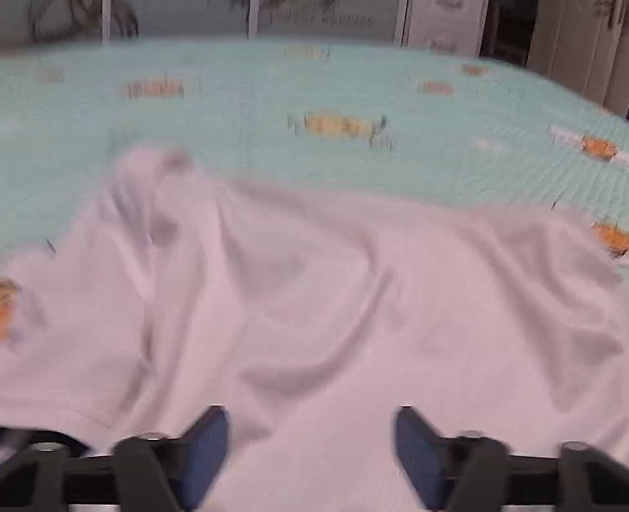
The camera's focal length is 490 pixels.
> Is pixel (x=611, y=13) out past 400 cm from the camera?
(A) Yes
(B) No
B
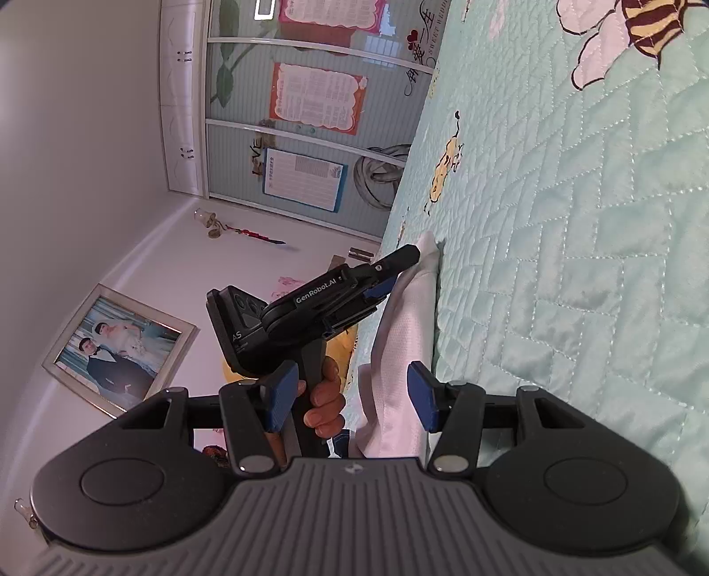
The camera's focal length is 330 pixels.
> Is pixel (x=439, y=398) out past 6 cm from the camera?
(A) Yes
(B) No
A
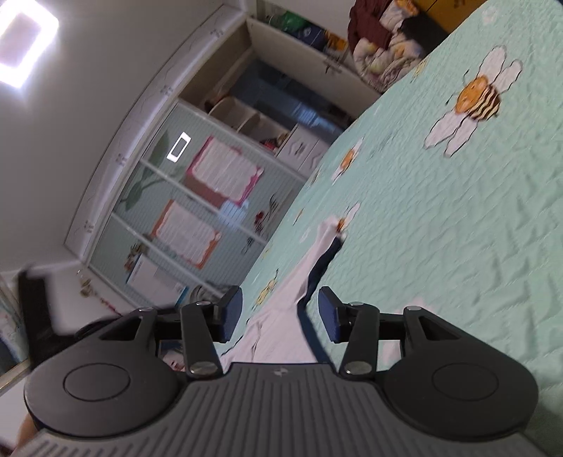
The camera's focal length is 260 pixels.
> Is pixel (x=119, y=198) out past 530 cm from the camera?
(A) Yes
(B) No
B
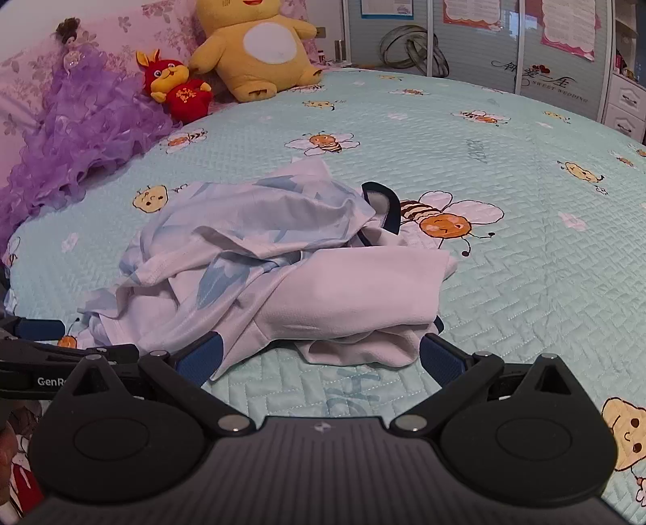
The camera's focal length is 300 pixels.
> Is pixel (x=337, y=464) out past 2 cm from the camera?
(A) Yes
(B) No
A
